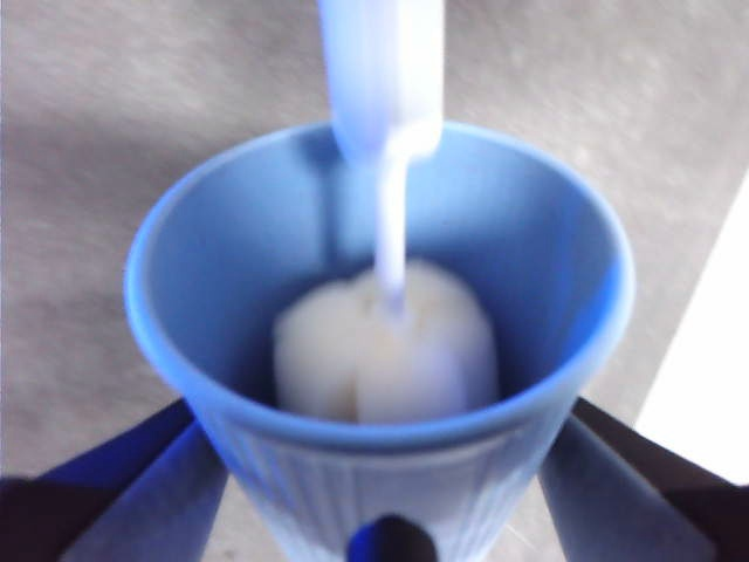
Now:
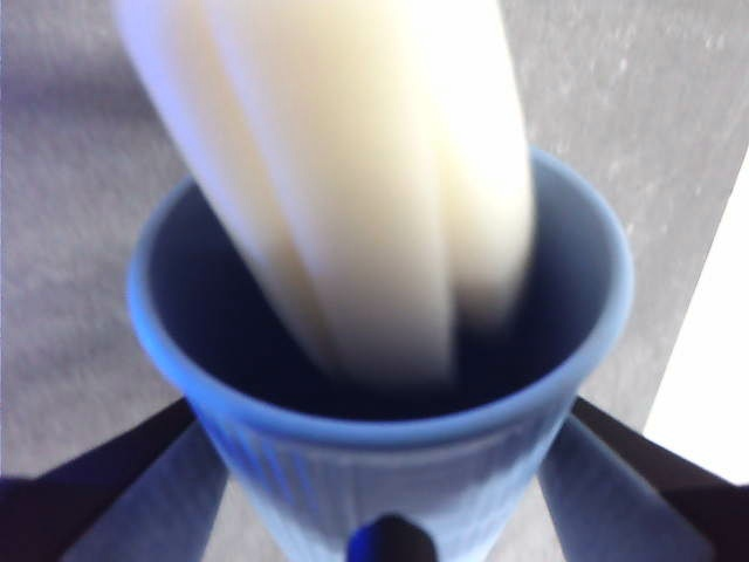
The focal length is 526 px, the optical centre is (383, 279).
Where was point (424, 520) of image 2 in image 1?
moved
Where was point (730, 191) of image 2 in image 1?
[677, 323]
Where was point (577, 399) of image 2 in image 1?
on the gripper
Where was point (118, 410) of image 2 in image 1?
hidden
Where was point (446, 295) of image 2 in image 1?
hidden
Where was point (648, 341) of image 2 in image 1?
hidden
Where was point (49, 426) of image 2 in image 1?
hidden
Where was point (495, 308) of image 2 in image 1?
hidden
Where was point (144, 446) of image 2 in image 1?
on the gripper
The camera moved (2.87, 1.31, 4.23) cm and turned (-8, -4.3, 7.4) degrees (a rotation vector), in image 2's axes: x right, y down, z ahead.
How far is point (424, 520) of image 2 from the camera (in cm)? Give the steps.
Same point in image 1: it moved, so can't triangulate
Estimated depth ~ 7.7 cm
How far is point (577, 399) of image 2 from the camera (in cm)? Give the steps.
Same point in image 1: it moves with the camera, so can't triangulate
Estimated depth ~ 11.2 cm
